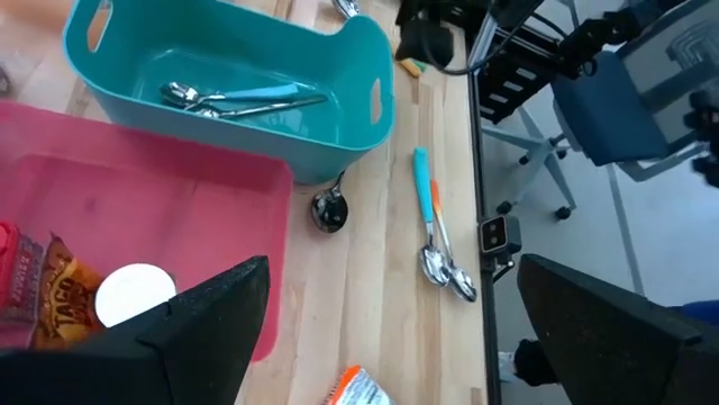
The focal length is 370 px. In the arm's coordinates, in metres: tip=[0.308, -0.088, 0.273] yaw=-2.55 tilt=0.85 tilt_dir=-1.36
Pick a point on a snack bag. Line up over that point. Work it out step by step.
Snack bag: pixel (71, 280)
Going straight down, the gripper lands at: (259, 337)
Error right in the picture: about -0.138 m
Error up in the picture: about 0.024 m
Picture right, in the arm's axes = (cos(yaw), sin(yaw)) = (cos(-2.55), sin(-2.55)) = (-0.830, -0.558)
Picture up, in the arm's axes = (-sin(yaw), cos(yaw)) = (0.558, -0.830)
Move = error right * picture right + error up * picture up = -0.138 * (-0.830, -0.558) + 0.024 * (0.558, -0.830) = (0.128, 0.057) m
New position = tip + move = (0.308, -0.088) + (0.128, 0.057) = (0.436, -0.031) m
Distance to move = sqrt(0.128^2 + 0.057^2) = 0.140 m
Lined up before the move (within 0.02 m)? 0.140 >= 0.02, so no
